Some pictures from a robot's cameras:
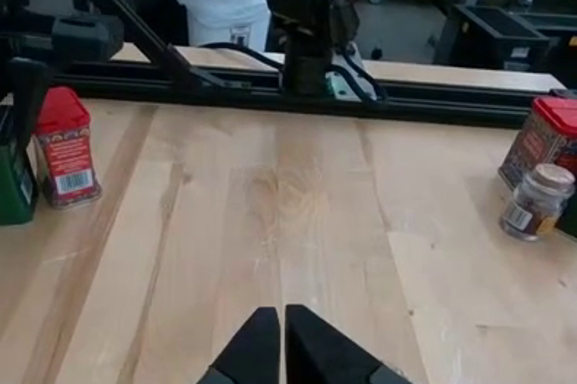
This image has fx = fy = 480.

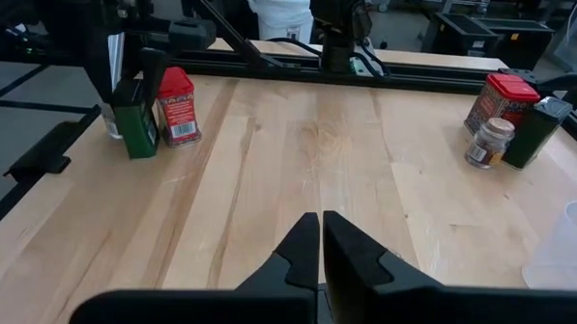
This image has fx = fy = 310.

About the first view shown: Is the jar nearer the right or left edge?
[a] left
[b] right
b
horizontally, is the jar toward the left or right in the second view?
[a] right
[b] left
a
